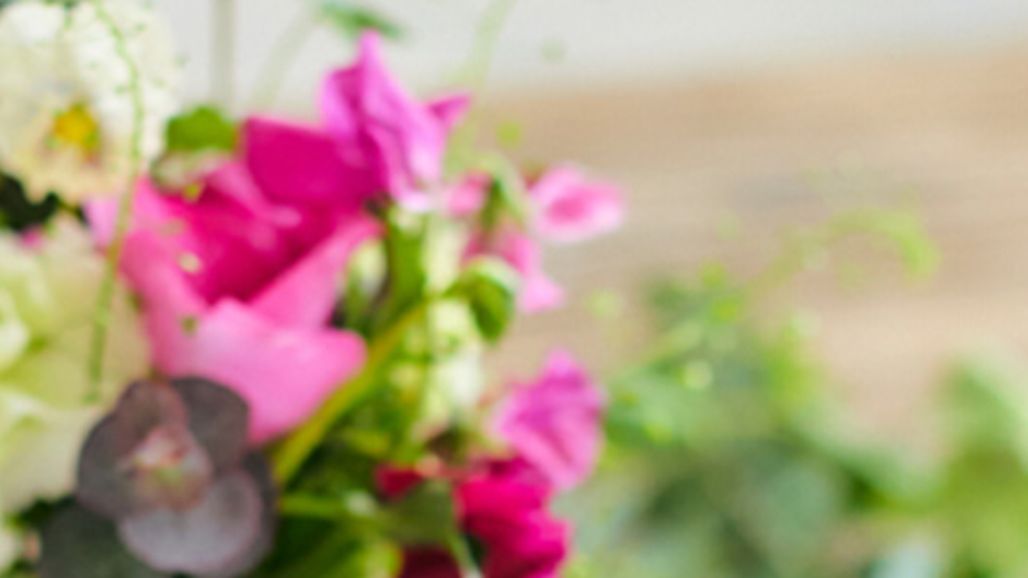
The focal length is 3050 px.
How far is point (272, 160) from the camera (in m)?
0.651
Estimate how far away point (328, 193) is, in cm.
65.0
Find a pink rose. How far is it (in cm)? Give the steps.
Position in the image: (243, 291)
Edges: (139, 185), (334, 388)
Span in the image = sqrt((334 - 139)**2 + (388 - 185)**2) = 281 px
True span ~ 6.0 cm
Distance from the camera = focal length * true span / span in the image = 3050 * 6.0 / 281 = 65.1 cm
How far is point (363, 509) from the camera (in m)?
0.670
